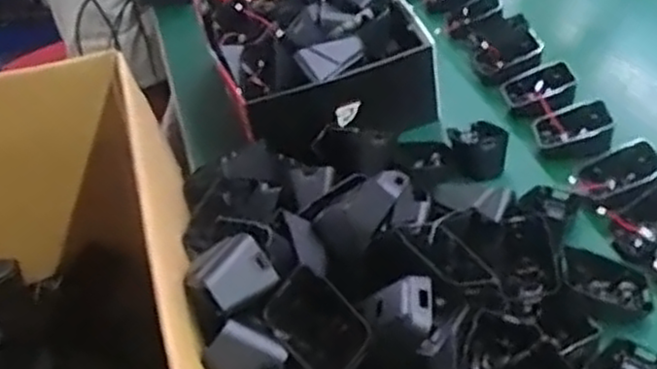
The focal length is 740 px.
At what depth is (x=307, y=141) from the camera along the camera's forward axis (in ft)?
2.239

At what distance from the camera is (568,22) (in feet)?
5.574

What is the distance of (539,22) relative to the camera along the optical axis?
5.708 feet

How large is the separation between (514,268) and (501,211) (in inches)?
1.92

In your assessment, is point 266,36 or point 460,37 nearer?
point 266,36

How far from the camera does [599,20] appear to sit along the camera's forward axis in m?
1.635

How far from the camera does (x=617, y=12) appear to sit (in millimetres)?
1571

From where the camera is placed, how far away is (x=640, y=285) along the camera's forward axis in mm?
541

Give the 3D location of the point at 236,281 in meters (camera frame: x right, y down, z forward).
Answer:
(-0.055, 0.058, 0.460)

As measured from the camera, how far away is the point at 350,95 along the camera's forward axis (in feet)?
2.247

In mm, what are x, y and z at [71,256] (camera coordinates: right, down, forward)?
(-271, 75, 810)

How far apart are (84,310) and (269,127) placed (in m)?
0.286

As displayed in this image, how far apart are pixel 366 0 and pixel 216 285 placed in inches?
16.19

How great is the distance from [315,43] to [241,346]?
0.338 m

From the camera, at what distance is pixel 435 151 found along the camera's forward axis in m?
0.692

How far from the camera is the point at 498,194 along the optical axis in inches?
23.12

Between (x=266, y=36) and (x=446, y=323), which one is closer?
(x=446, y=323)

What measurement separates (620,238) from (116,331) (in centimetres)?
47.9

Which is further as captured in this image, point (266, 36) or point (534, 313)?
point (266, 36)

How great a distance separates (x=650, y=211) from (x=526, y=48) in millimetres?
240

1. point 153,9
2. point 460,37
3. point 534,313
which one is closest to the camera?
point 534,313

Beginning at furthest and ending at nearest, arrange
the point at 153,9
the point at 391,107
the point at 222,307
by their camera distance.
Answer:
the point at 153,9 > the point at 391,107 > the point at 222,307

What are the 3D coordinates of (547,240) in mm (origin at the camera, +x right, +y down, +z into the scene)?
(165, 42, 557)
